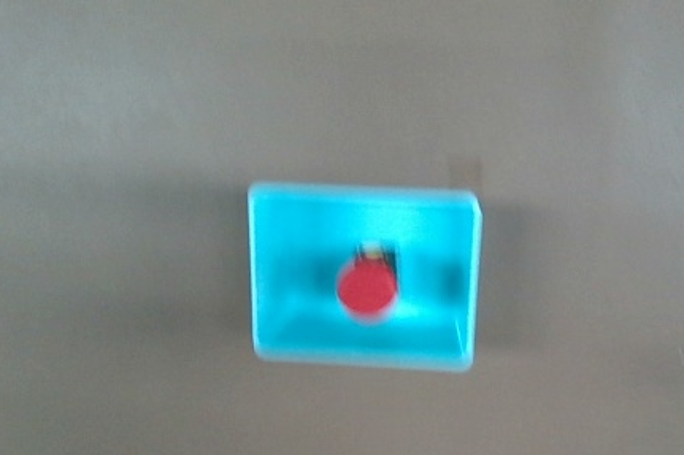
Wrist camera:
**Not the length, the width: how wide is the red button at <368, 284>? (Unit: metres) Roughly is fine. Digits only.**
0.04

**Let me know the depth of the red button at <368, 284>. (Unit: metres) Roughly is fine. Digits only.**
0.39

